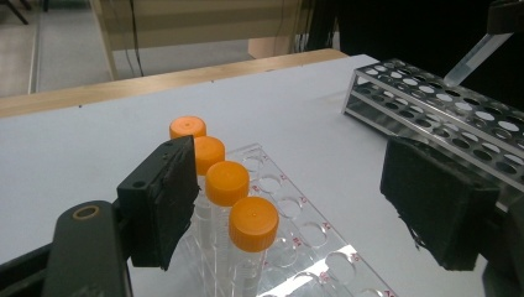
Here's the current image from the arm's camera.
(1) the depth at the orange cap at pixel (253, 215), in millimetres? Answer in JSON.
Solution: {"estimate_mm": 109}
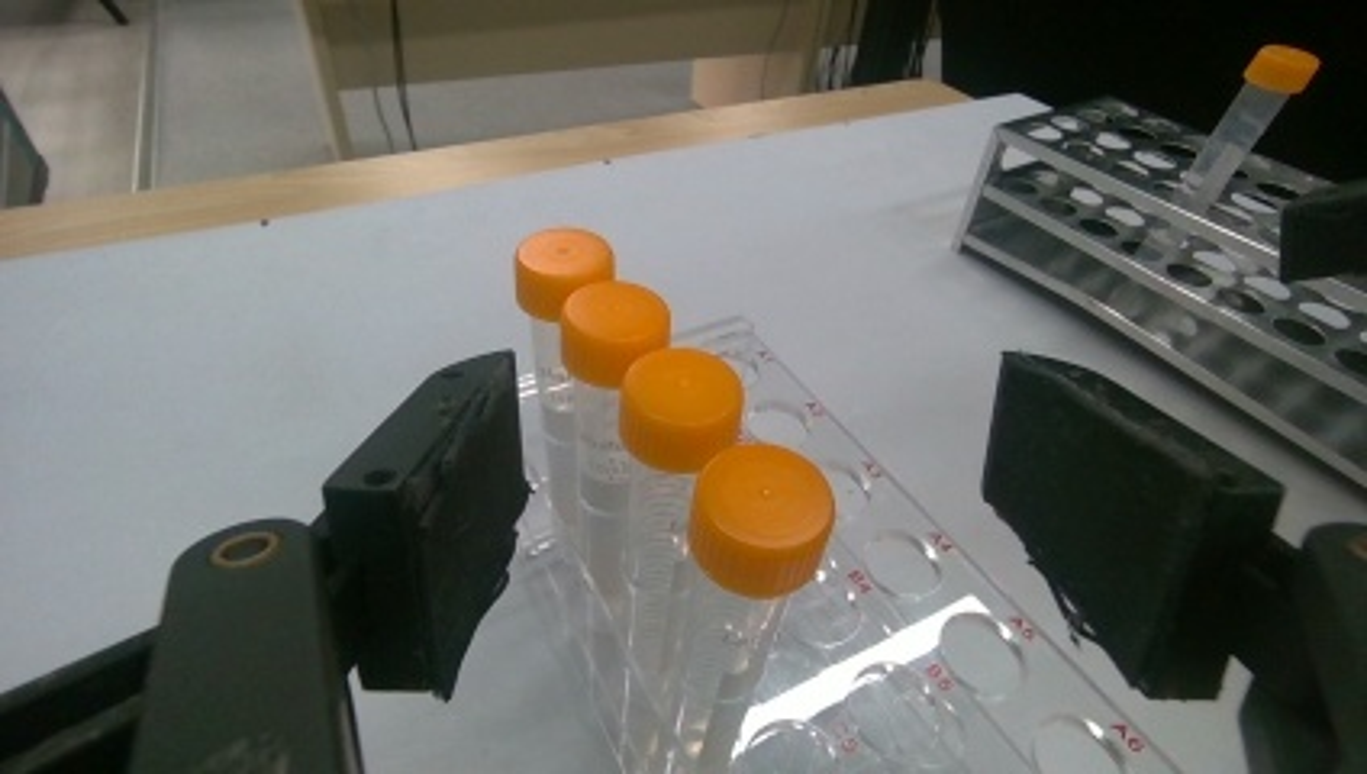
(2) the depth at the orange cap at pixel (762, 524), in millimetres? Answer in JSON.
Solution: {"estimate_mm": 98}
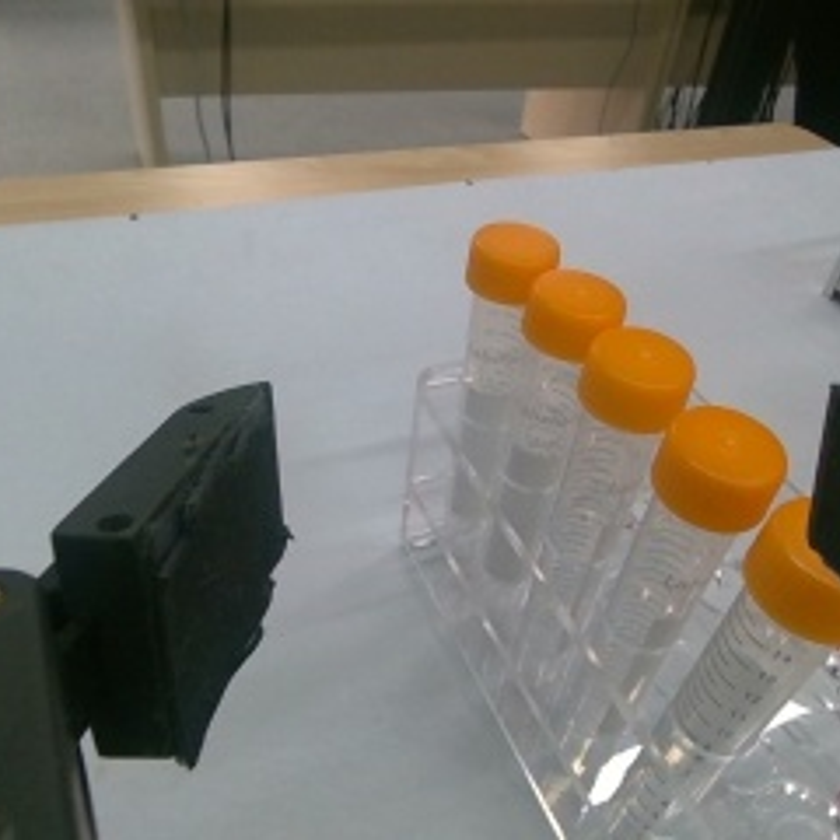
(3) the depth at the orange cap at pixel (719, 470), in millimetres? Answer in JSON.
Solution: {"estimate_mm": 122}
